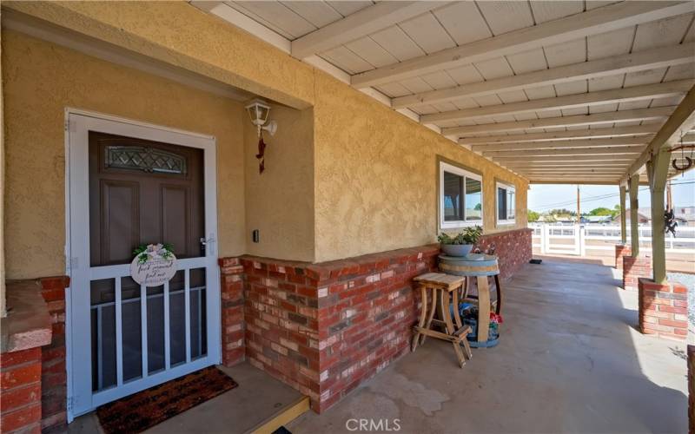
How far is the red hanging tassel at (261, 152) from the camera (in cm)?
296.4
